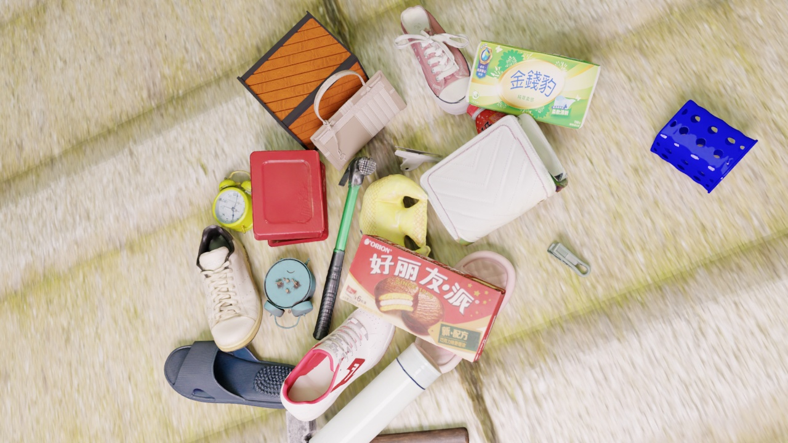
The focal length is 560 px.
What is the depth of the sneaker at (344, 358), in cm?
90.0
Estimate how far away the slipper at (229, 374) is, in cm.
95.5
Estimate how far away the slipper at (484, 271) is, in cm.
91.6
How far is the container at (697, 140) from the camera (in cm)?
87.4
